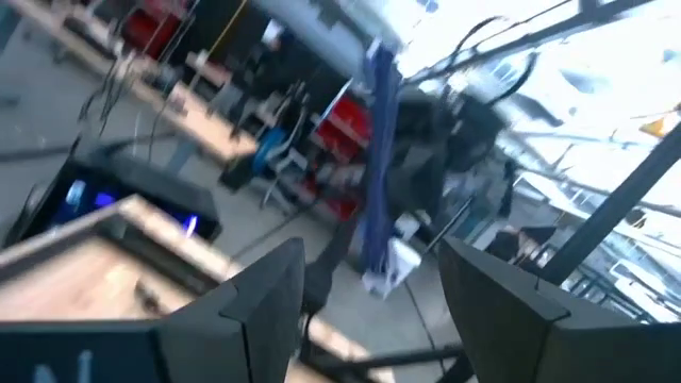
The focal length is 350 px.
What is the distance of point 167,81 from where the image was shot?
191.6 centimetres

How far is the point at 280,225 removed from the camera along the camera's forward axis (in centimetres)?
378.2

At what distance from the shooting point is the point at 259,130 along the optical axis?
413.1cm

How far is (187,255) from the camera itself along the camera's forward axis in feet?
2.305

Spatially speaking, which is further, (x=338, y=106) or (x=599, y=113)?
(x=338, y=106)

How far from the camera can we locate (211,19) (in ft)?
13.452

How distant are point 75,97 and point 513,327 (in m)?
4.021

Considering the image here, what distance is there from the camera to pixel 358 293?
361.5 centimetres

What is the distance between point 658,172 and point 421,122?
1.872ft

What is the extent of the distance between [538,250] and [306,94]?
361.0cm

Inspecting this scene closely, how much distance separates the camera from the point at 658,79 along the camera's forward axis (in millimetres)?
2577

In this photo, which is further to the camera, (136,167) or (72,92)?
(72,92)

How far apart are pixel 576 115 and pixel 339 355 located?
3869 millimetres

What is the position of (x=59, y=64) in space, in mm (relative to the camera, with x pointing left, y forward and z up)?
(2879, 3452, 1321)

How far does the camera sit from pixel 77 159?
1.074 meters

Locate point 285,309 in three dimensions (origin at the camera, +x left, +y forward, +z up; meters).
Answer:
(0.014, 0.082, -0.027)

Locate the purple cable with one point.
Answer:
(379, 182)

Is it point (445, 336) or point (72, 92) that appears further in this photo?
point (445, 336)
